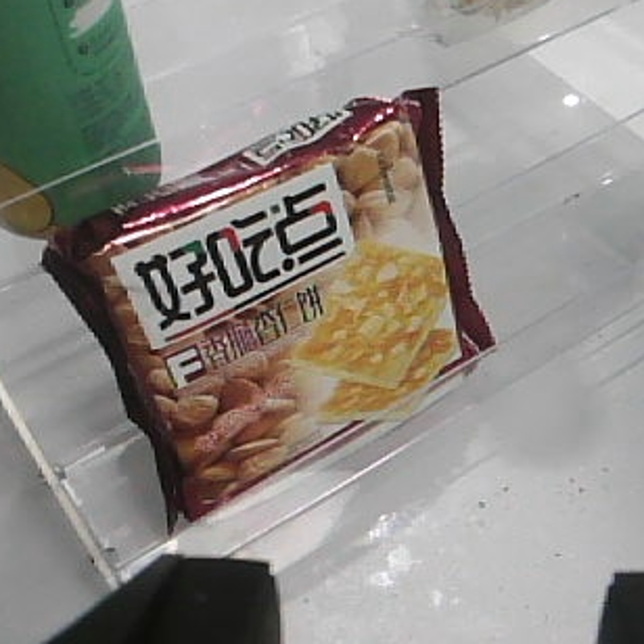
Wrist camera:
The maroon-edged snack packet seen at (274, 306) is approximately 13.4 centimeters in width.
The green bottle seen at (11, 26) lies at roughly 29.1 centimeters from the camera.
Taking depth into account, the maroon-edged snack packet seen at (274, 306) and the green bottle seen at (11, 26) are 11.4 centimeters apart.
